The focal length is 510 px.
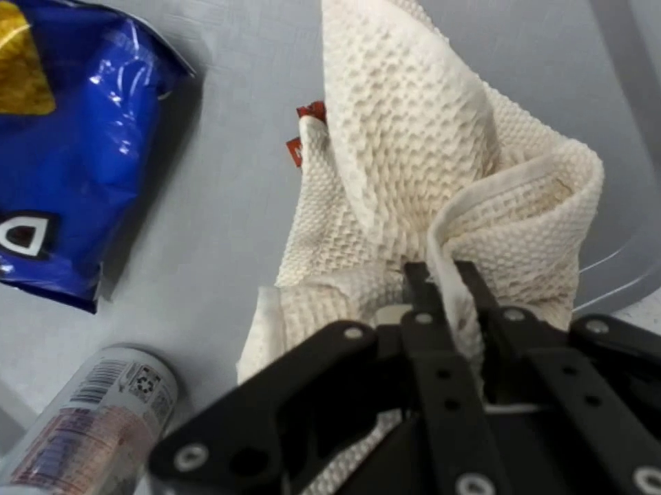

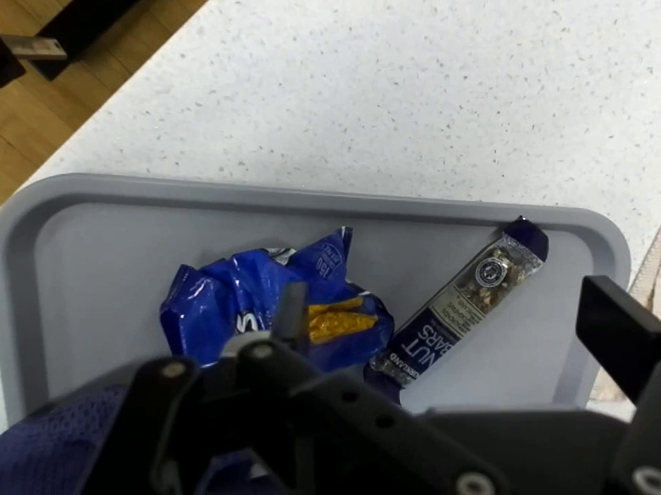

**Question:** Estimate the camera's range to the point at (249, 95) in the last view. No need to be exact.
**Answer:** ~29 centimeters

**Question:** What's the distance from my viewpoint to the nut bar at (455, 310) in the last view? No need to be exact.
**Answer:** ~34 centimeters

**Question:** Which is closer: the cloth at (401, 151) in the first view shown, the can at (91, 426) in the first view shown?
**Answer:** the cloth

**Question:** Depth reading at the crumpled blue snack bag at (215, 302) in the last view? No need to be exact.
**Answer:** ~28 centimeters

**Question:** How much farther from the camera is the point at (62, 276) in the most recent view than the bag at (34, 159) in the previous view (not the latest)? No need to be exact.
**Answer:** 12 centimeters

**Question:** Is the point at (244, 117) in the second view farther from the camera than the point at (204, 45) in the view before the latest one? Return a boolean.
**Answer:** true

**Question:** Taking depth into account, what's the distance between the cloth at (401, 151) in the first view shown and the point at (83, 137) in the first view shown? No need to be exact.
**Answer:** ~13 centimeters

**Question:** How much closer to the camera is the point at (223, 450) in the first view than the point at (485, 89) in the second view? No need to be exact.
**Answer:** 22 centimeters

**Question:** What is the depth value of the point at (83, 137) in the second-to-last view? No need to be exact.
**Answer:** ~20 centimeters

